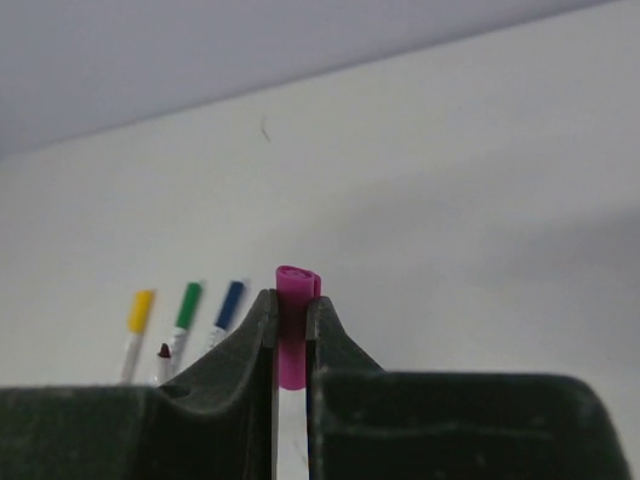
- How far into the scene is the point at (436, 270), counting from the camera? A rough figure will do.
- Around 34 cm
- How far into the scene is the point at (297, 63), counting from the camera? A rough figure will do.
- Around 49 cm
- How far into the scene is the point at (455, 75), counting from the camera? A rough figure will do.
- Around 42 cm
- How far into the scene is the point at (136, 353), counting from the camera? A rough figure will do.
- Around 42 cm
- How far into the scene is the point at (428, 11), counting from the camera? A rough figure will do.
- Around 42 cm
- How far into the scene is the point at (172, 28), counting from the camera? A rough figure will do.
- Around 46 cm
